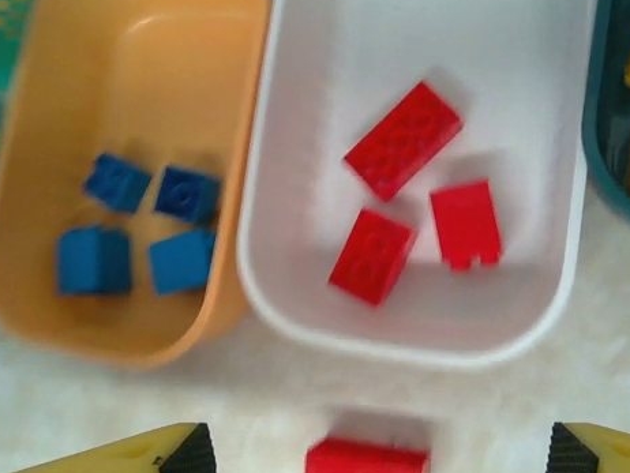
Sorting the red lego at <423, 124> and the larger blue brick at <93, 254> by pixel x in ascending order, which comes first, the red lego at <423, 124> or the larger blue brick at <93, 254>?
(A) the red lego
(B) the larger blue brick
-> (B)
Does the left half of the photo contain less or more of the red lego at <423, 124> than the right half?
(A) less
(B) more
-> (A)
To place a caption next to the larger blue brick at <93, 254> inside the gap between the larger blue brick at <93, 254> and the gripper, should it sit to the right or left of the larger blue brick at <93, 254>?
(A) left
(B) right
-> (B)
